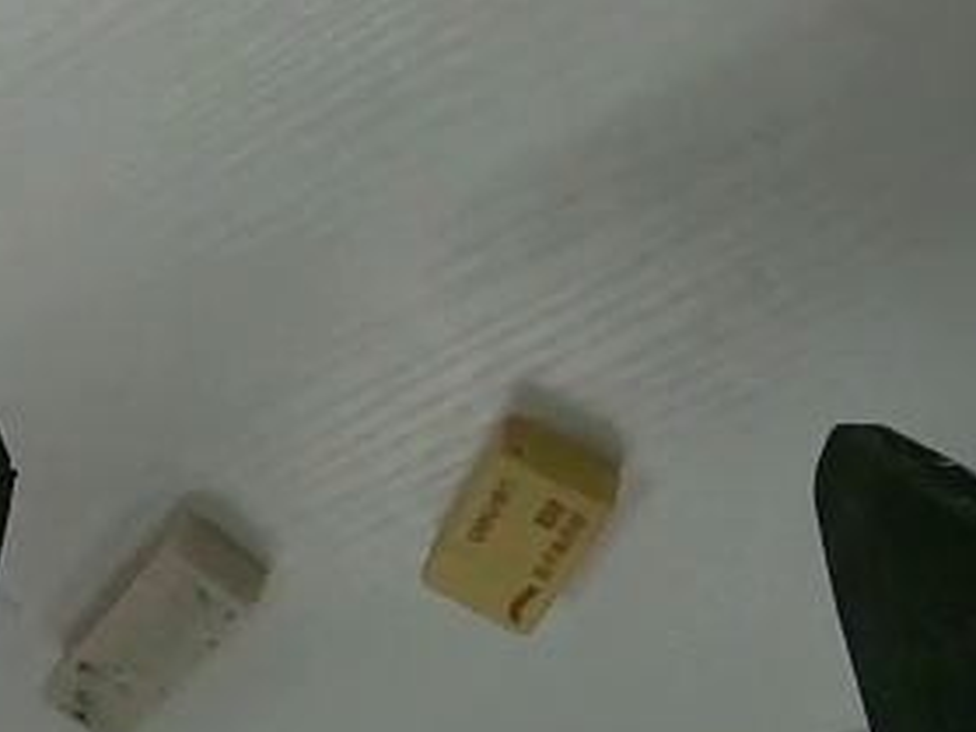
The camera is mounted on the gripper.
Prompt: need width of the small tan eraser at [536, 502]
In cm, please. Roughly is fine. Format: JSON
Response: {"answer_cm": 2}

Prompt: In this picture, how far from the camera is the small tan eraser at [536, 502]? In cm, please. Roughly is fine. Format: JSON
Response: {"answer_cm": 22}

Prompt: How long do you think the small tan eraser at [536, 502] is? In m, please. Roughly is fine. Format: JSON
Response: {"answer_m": 0.03}

